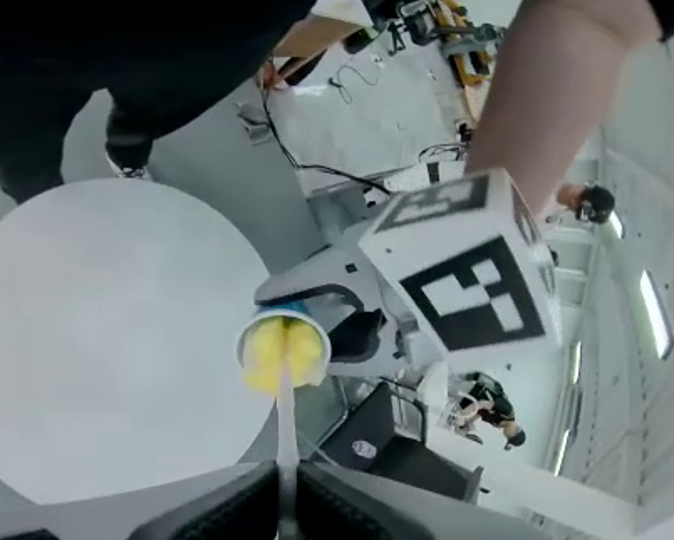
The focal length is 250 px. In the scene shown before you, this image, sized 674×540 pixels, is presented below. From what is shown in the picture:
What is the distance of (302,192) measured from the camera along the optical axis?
1469mm

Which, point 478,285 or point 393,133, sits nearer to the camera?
point 478,285

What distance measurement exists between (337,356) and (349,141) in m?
2.155

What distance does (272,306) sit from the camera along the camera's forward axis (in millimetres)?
200

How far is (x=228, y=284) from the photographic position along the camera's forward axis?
363 mm

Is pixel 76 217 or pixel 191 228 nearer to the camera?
pixel 76 217

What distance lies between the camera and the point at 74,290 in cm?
20.7

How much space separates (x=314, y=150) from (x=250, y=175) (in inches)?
27.11

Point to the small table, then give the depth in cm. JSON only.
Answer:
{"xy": [89, 336], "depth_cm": 21.3}

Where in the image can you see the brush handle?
(285, 463)

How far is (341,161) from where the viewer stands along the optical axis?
76.76 inches

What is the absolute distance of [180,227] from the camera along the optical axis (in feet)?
1.015

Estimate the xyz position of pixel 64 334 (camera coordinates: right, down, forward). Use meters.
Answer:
(-0.319, 0.055, 0.190)

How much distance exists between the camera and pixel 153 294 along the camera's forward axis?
0.921 feet

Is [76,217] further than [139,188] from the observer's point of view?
No

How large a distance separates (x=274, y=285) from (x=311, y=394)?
1443 mm

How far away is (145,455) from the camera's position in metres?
0.235

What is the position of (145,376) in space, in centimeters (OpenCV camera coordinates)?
(-25.7, 13.3, 25.8)

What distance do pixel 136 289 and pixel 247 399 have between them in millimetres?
257
